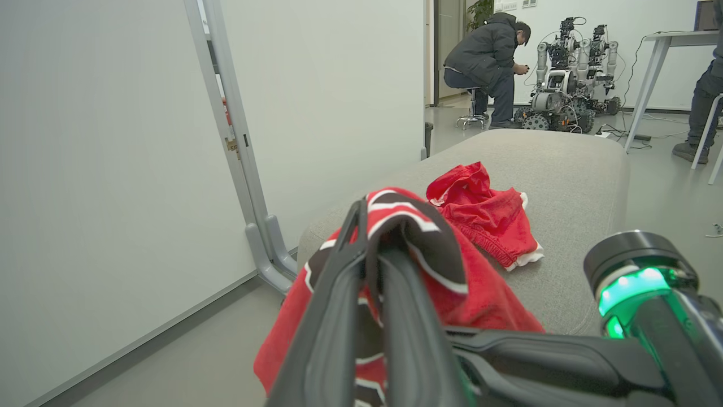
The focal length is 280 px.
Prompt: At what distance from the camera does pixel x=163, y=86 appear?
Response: around 60.7 cm

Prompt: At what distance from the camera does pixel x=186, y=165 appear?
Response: around 67.7 cm

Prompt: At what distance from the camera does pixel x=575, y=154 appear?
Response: around 80.4 cm

